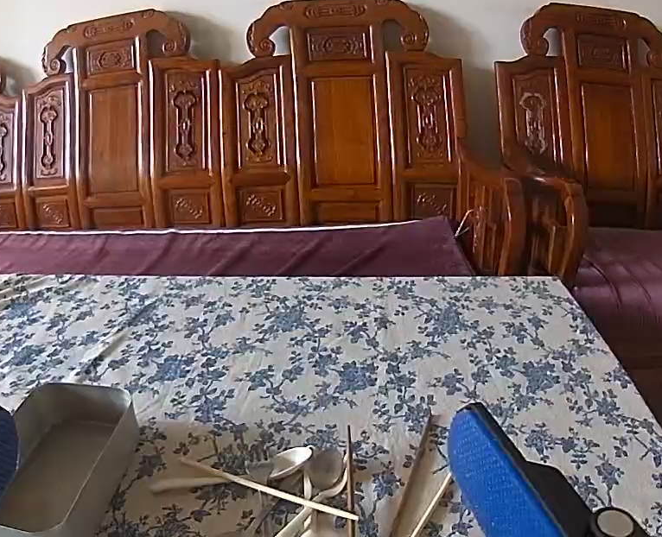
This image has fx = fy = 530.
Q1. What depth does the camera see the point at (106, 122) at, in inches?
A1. Approximately 59.2 in.

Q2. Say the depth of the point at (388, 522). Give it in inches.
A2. Estimated at 16.6 in.

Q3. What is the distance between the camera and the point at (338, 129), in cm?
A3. Approximately 146.3 cm.

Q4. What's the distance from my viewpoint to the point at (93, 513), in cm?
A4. The depth is 38.9 cm.

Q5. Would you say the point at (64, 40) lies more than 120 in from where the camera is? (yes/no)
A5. No

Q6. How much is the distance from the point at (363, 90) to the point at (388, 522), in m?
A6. roughly 1.244 m

